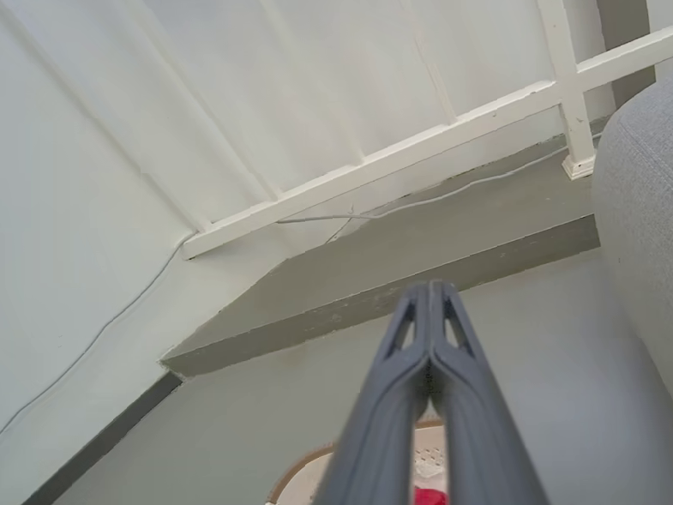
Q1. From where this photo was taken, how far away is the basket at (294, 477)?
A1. 495 mm.

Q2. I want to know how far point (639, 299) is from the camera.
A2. 334 mm.

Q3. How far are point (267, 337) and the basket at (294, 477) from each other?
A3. 459 mm.

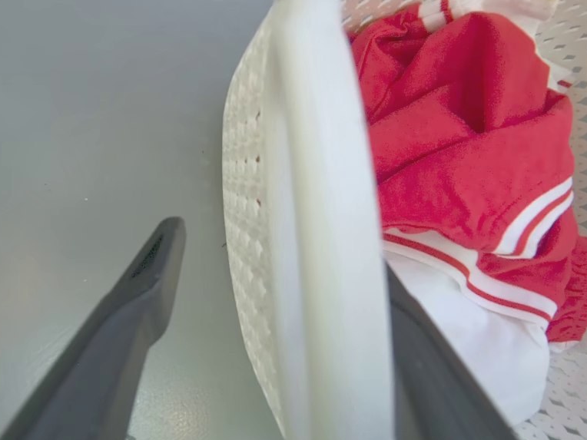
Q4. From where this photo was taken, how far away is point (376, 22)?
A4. 174 mm.

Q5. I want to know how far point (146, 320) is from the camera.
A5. 78 mm.

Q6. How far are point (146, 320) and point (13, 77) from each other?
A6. 151 mm.

